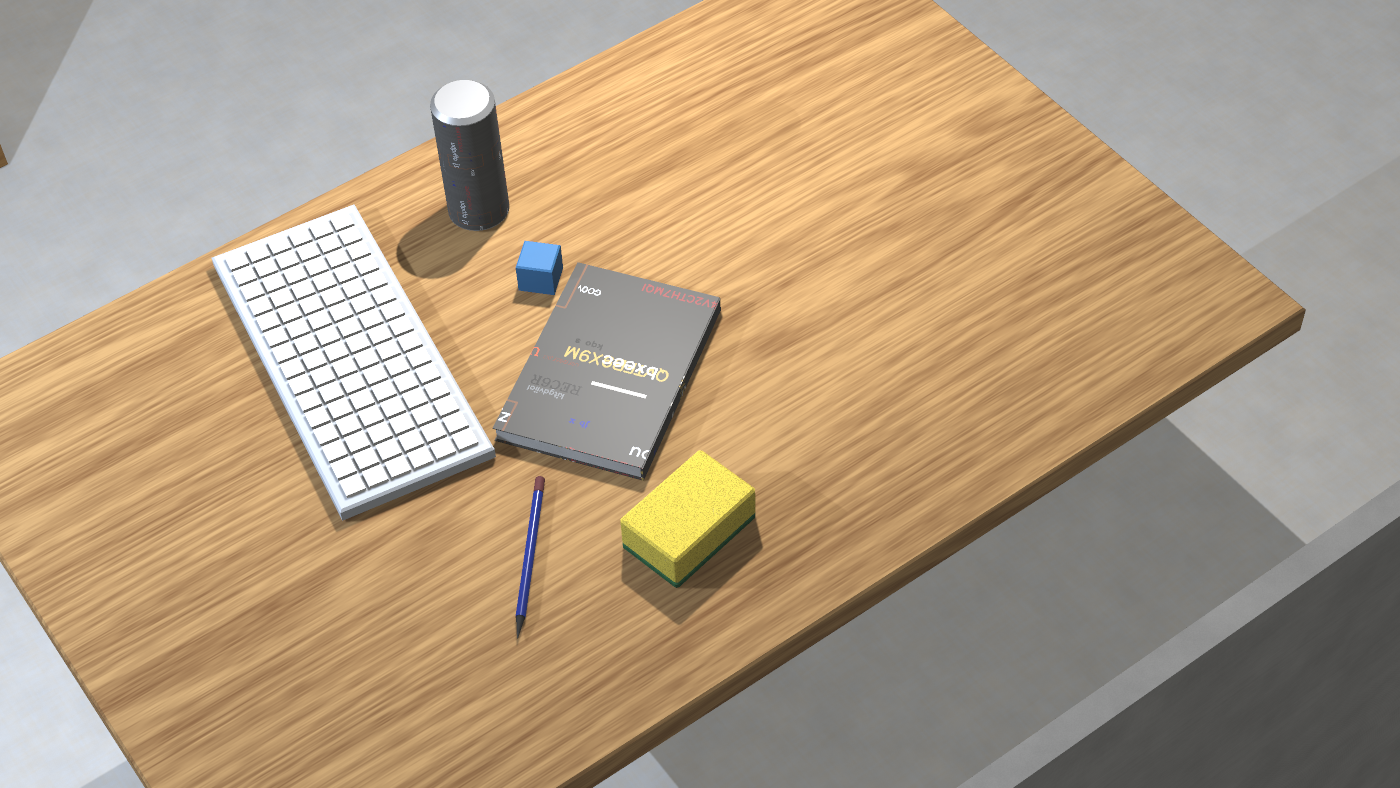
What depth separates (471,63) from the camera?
3.061 m

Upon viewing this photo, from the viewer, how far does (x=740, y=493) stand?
1.685 m

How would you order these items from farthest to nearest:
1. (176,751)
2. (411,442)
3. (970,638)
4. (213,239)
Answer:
(213,239), (970,638), (411,442), (176,751)

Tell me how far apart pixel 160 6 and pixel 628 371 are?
162.5 centimetres

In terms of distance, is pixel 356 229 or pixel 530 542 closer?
pixel 530 542

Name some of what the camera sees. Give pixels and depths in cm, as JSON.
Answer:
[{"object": "pen", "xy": [529, 553], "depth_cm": 169.2}, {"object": "sponge", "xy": [688, 518], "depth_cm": 167.2}]

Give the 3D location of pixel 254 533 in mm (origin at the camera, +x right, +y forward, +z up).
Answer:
(-344, 1721, -108)

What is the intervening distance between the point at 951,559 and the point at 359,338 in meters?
0.935

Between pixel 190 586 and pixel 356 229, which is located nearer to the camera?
pixel 190 586

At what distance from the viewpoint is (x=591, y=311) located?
6.004 ft

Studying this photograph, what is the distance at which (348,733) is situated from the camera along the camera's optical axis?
160.8 cm

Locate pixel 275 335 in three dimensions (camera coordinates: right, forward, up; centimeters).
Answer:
(-34.8, 182.3, 4.8)

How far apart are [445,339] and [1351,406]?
50.23 inches

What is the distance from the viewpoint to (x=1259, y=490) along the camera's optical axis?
2574 mm

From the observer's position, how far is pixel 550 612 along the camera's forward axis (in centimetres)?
166.8

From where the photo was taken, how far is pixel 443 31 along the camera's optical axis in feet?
10.182

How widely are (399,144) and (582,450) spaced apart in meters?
1.320

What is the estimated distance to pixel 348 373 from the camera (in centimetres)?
179.7
